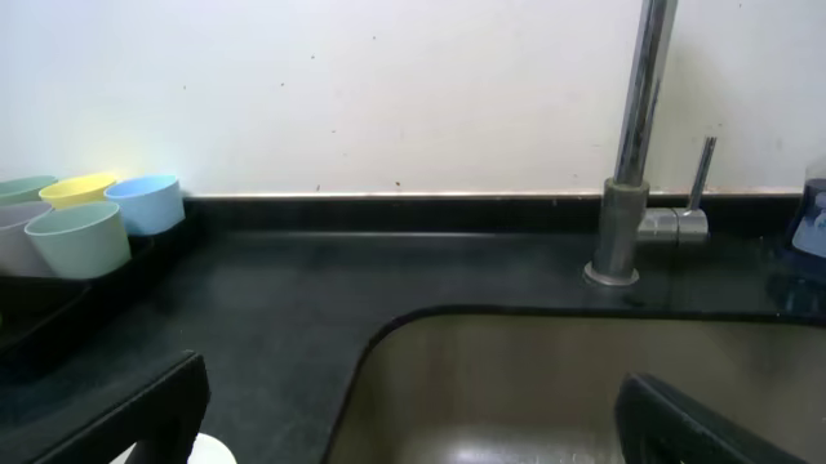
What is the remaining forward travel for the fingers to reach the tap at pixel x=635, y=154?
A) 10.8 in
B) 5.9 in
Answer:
A) 10.8 in
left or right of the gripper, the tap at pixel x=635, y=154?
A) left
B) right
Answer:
B) right
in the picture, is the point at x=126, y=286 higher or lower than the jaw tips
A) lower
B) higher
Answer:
B) higher
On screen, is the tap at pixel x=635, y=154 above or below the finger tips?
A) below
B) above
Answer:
B) above
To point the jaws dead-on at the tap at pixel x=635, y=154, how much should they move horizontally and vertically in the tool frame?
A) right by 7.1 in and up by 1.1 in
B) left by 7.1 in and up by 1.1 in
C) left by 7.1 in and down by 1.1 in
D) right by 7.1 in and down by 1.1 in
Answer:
D) right by 7.1 in and down by 1.1 in
